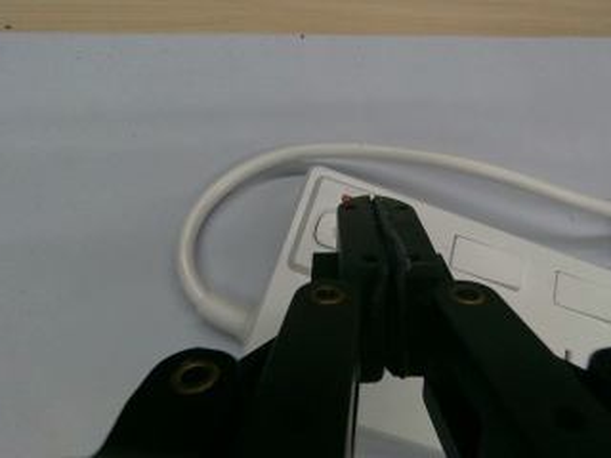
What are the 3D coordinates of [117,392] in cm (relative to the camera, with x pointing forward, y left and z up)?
(15.4, 6.7, -5.8)

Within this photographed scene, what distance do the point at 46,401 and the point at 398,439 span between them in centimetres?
12.1

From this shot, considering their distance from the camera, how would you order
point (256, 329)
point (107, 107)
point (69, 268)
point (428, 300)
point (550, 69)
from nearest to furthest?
point (428, 300) < point (256, 329) < point (69, 268) < point (107, 107) < point (550, 69)

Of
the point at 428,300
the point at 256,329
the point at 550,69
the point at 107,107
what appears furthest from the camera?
the point at 550,69

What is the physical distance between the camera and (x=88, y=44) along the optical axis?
199 millimetres

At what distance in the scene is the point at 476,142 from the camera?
0.200 m

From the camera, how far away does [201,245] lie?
173mm

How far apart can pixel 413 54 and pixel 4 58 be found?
0.190 m

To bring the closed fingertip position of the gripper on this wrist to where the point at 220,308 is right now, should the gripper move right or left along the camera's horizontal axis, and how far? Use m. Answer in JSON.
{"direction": "left", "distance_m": 0.051}

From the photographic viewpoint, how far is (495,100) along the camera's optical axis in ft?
0.688

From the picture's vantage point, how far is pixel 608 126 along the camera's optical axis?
211 mm

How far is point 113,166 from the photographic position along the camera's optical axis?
181 mm

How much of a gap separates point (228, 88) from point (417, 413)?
16.0 centimetres

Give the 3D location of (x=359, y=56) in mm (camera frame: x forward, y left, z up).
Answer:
(210, -28, 89)

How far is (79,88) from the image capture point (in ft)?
0.627

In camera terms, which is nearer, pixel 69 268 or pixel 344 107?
pixel 69 268

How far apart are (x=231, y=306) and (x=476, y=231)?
0.321ft

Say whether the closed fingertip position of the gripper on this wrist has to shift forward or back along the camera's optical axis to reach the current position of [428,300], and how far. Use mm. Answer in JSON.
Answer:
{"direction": "back", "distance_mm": 32}

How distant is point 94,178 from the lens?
17.8 centimetres

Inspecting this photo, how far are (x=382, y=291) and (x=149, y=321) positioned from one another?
11.0 centimetres

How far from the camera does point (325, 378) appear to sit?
56mm

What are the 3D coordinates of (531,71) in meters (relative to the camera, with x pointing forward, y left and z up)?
(0.218, -0.125, 0.087)

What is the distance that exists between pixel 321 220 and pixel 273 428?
0.349ft

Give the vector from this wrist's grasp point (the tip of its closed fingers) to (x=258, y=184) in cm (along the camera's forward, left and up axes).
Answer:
(7.3, 4.0, 2.2)

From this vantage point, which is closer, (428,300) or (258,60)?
(428,300)

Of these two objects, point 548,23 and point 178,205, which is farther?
point 548,23

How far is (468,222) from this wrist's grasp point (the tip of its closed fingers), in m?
0.066
